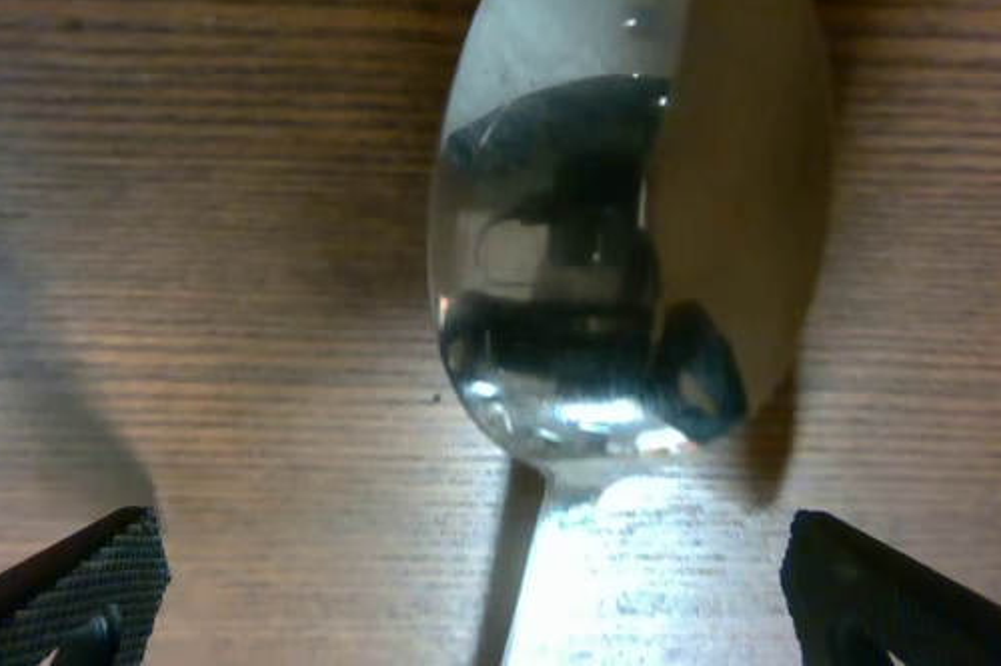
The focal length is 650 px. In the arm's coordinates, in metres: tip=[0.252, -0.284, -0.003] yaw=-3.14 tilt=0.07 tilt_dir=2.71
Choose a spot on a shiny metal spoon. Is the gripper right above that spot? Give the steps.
Shiny metal spoon: pixel (629, 215)
Going straight down, the gripper lands at: (463, 509)
Offset right in the image ≈ 0.017 m
Offset up in the image ≈ 0.052 m
Image right, in the arm's axes = (cos(yaw), sin(yaw)) = (cos(-3.14), sin(-3.14)) = (-1.000, -0.002)
Image up, in the arm's axes = (-sin(yaw), cos(yaw)) = (0.002, -1.000)
Move = offset right · image right + offset up · image up = 0.017 · (-1.000, -0.002) + 0.052 · (0.002, -1.000) = (-0.017, -0.052) m
Goal = tip + move = (0.252, -0.284) + (-0.017, -0.052) = (0.235, -0.336) m
Length of the move = √((-0.017)² + (-0.052)²) = 0.055 m
Lined up (within 0.02 m)? 0.055 ≥ 0.02, so no
